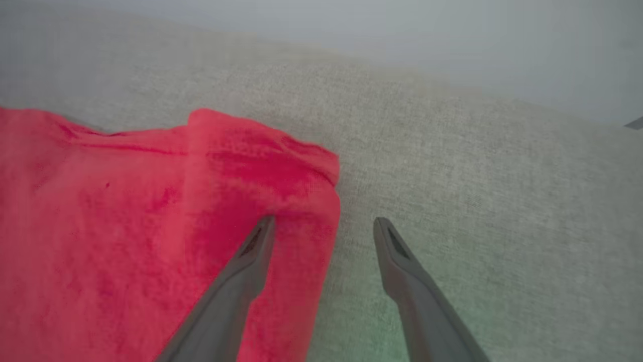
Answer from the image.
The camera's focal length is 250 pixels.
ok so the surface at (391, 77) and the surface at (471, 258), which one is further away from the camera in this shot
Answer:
The surface at (391, 77).
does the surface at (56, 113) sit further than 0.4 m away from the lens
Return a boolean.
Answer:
False
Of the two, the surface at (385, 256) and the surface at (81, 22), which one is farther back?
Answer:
The surface at (81, 22).
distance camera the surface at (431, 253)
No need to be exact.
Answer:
0.12 m.
